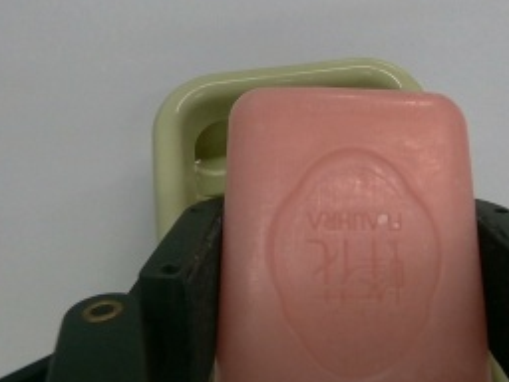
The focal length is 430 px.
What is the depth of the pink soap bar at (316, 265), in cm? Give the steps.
Physical size: about 4.8 cm
Edge pixels: (223, 265), (478, 265)
Size in pixels = 478 - 223 = 255 px
Depth = focal length * physical size / size in pixels = 430 * 4.8 / 255 = 8.1 cm
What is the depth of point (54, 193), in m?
0.149
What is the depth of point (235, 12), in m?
0.184
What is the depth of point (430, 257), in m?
0.080
